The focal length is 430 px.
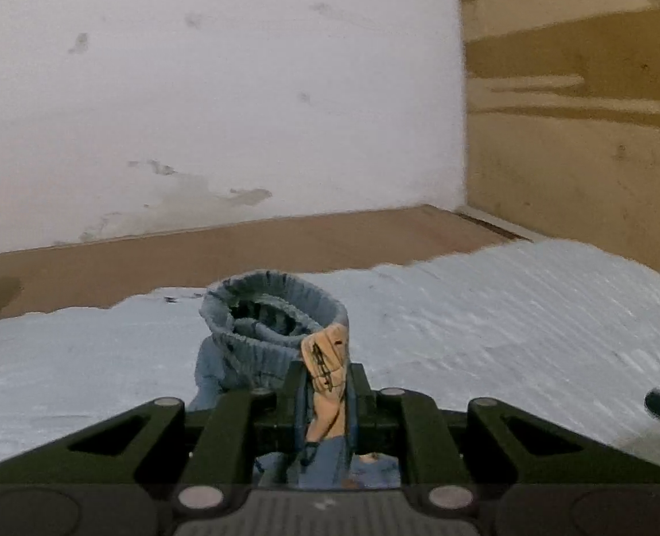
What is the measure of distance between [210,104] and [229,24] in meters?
0.290

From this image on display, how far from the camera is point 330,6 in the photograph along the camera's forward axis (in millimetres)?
1292

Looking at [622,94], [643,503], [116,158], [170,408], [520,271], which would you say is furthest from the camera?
[116,158]

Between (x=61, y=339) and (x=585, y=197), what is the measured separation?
1.183 m

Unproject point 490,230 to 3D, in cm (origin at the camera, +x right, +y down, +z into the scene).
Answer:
(46.6, -10.8, 117.5)

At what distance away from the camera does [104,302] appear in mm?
814

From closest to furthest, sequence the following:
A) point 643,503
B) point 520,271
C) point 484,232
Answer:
point 643,503 < point 520,271 < point 484,232

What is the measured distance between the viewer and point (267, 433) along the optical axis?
0.093 meters

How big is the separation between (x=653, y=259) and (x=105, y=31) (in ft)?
5.645

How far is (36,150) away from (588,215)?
173.7cm

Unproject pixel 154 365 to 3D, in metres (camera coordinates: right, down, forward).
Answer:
(-0.208, 0.116, 0.469)

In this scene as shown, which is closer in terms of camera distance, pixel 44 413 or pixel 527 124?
pixel 44 413

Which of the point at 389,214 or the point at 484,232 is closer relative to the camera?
the point at 484,232

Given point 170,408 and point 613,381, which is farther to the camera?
point 613,381

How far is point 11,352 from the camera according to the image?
0.482 meters

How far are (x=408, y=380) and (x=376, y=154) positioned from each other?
3.907 feet

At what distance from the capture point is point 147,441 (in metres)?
0.078

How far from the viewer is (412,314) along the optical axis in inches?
21.61

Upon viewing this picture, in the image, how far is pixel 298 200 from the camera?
1482mm

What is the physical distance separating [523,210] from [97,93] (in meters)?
1.455

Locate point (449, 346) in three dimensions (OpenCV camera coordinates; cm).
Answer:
(13.8, 9.0, 47.6)

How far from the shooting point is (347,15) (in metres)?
1.313

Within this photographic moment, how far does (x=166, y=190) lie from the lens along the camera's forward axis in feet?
4.482
